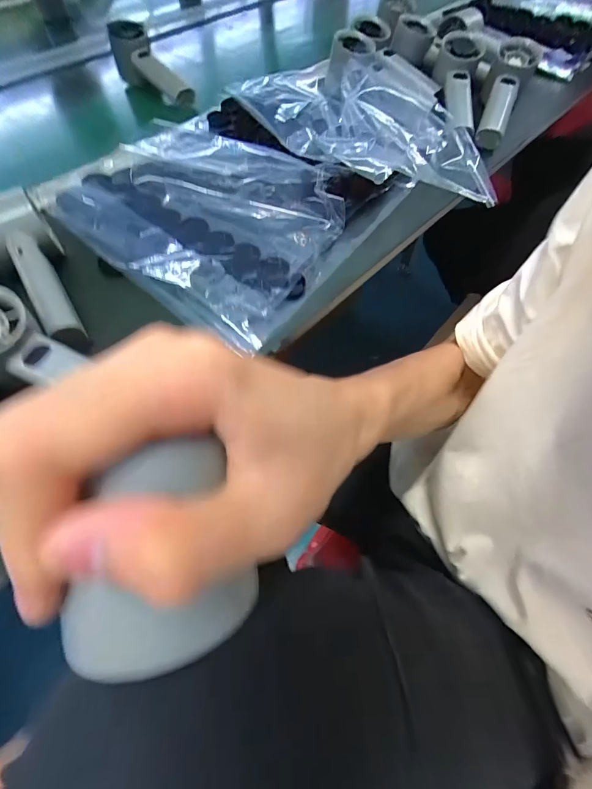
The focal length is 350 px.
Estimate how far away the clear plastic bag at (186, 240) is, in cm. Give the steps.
Edge pixels: (60, 192), (265, 342)
True span: about 25.5 cm
Span in pixels = sqrt((265 - 60)^2 + (342 - 192)^2) = 254 px
Depth = focal length * true span / span in pixels = 350 * 25.5 / 254 = 35.1 cm
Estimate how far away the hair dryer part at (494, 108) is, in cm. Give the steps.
Edge pixels: (510, 76), (484, 150)
True span: about 10.3 cm
Span in pixels = sqrt((510 - 484)^2 + (150 - 76)^2) = 78 px
Depth = focal length * true span / span in pixels = 350 * 10.3 / 78 = 46.2 cm
